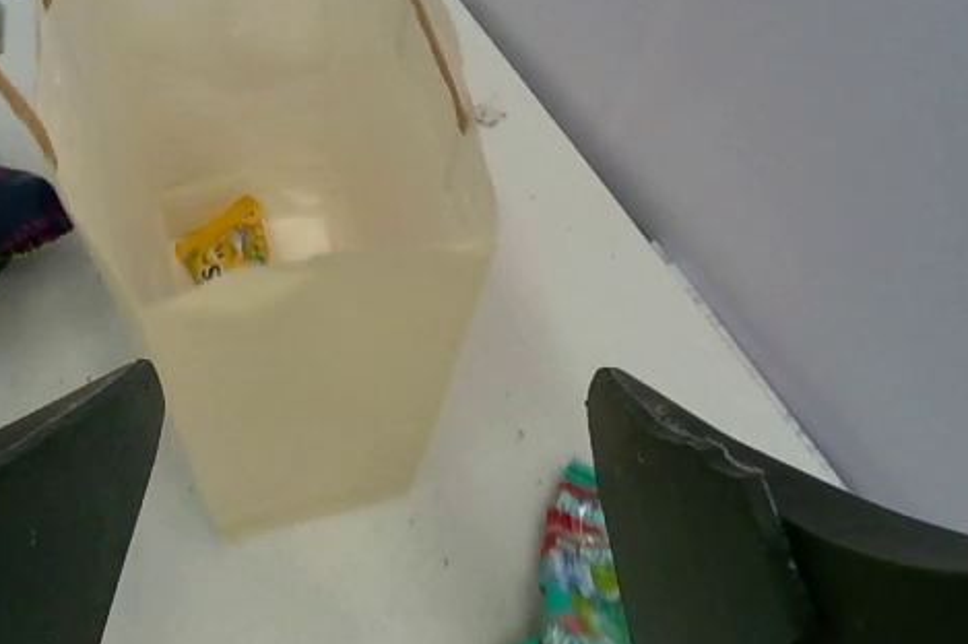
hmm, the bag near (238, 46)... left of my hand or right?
Left.
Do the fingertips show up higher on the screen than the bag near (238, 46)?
No.
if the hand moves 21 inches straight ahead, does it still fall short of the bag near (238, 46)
No.
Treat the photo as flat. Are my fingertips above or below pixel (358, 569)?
Above.
